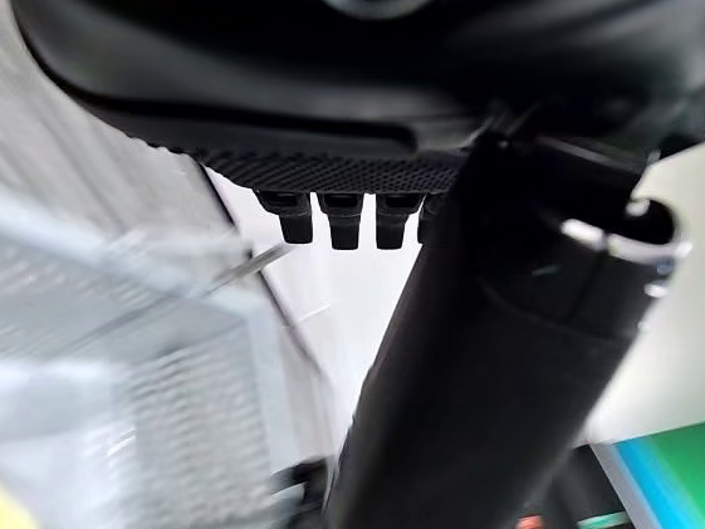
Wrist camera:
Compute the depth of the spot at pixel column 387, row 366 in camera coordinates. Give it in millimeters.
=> 75 mm
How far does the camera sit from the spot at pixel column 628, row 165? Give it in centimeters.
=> 5.0 cm
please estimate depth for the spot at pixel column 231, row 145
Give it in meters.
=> 0.068 m
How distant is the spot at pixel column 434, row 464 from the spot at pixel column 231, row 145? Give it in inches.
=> 2.9 in
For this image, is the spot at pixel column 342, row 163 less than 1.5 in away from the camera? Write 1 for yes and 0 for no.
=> 0
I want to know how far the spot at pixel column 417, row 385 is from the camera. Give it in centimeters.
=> 6.9 cm
